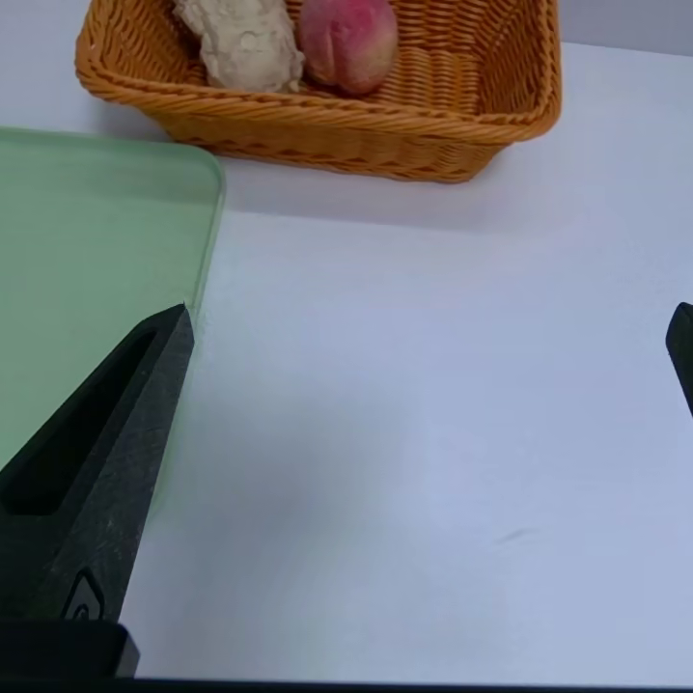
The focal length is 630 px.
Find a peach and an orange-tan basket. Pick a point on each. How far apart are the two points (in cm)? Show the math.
Peach: at (349, 30), depth ≈ 40.8 cm
Orange-tan basket: at (443, 126), depth ≈ 36.1 cm
Offset across the image ≈ 9.8 cm
Depth offset = 40.8 - 36.1 = 4.7 cm
Distance = sqrt(offset across the image^2 + depth offset^2) = sqrt(9.8^2 + 4.7^2) = 10.9 cm
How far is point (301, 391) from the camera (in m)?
0.379
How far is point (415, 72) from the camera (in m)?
0.485
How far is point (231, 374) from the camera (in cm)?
38.1
